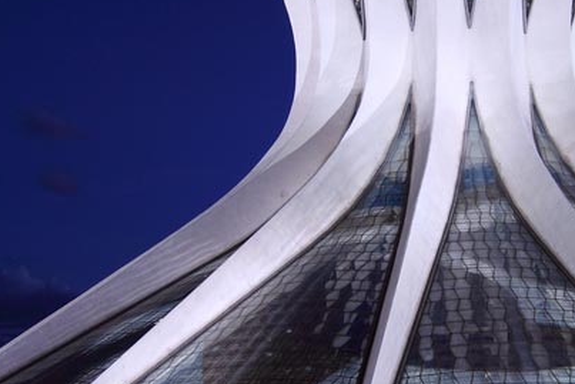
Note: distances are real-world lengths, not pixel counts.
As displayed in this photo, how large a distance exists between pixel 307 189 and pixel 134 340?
4.68 m

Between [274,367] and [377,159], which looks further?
[377,159]

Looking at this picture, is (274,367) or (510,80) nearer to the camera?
(274,367)

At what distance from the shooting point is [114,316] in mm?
25663

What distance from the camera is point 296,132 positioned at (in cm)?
2847

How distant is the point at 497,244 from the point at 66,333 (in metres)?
9.41

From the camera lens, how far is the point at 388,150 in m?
26.1

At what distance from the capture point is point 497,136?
25563mm

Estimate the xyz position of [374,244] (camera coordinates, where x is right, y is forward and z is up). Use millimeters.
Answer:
(1819, 23536, -1104)

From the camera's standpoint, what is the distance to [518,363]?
19413mm

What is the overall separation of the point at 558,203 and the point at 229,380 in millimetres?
7688

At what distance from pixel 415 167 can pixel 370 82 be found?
3.44m

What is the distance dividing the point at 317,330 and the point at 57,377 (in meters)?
5.45

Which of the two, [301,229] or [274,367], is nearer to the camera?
[274,367]

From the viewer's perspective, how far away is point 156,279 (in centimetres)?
2593

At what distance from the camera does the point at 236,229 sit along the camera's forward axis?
85.9 ft

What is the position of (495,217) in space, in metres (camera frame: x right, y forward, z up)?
(4.49, 24.00, -0.57)

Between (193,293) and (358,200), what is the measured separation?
15.6ft

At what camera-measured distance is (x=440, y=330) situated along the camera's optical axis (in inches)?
812

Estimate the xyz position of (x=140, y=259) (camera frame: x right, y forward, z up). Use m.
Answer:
(-3.24, 26.05, -1.48)

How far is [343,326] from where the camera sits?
21.1m
